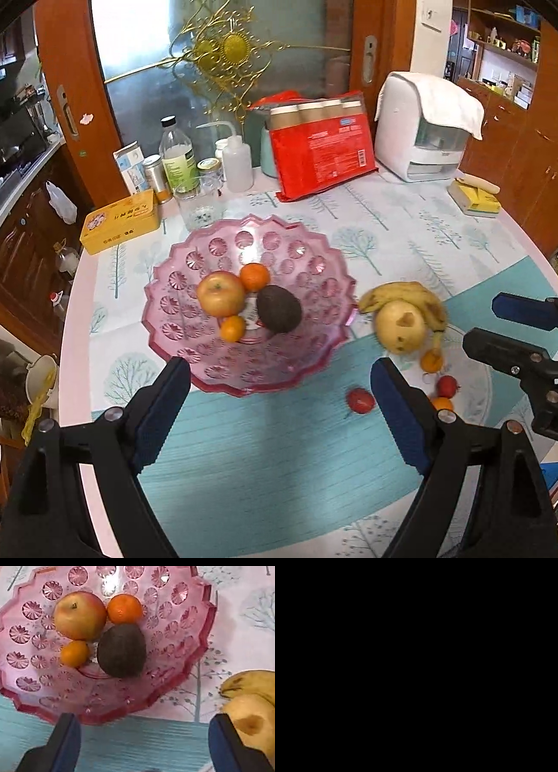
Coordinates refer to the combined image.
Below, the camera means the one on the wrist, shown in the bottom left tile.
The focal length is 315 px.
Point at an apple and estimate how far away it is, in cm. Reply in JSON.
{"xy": [80, 614], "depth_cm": 37.9}
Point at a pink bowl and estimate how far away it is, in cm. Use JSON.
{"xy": [20, 691], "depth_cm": 31.9}
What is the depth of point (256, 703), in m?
0.273
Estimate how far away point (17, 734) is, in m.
0.352
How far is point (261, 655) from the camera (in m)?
0.368
